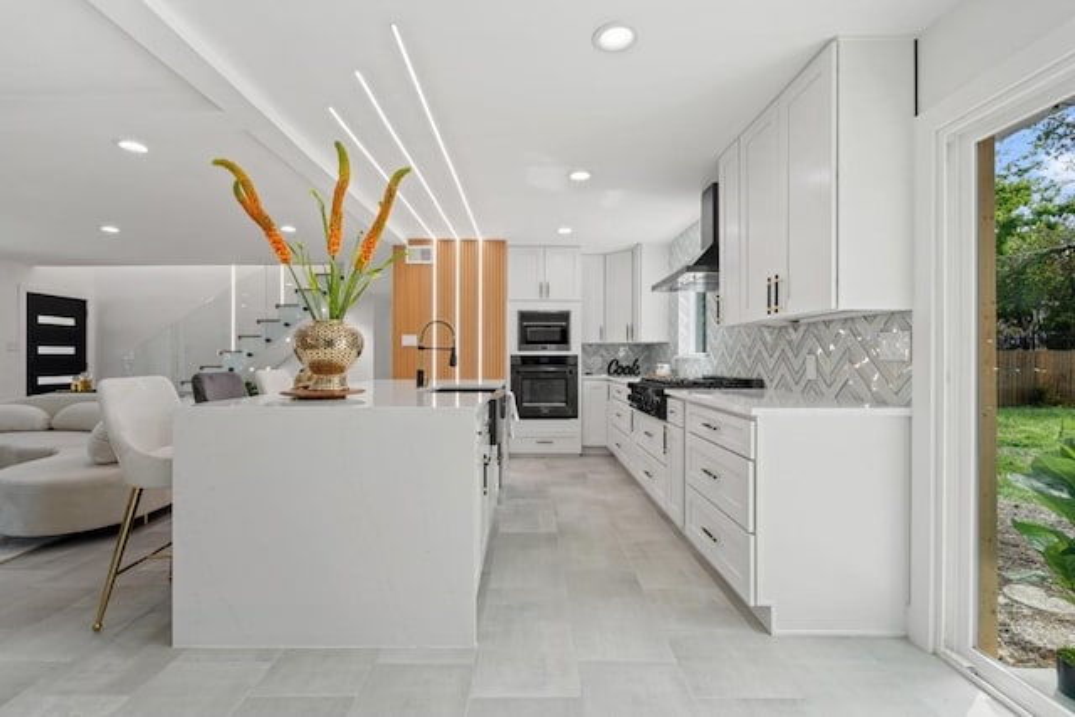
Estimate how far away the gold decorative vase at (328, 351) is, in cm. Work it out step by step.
Edge pixels: (329, 319), (329, 392)
Physical size ≈ 28.0 cm
Apparent size = 392 - 319 = 73 px
Focal length ≈ 530 px
Distance from the camera = focal length * physical size / apparent size = 530 * 28.0 / 73 = 203.3 cm
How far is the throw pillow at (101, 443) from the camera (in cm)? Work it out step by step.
Edge pixels: (98, 421), (114, 464)
Physical size ≈ 26.9 cm
Apparent size = sqrt((114 - 98)^2 + (464 - 421)^2) = 46 px
Distance from the camera = focal length * physical size / apparent size = 530 * 26.9 / 46 = 309.9 cm
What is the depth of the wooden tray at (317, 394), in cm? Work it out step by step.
Edge pixels: (280, 393), (363, 393)
Physical size ≈ 32.4 cm
Apparent size = 363 - 280 = 83 px
Distance from the camera = focal length * physical size / apparent size = 530 * 32.4 / 83 = 206.9 cm
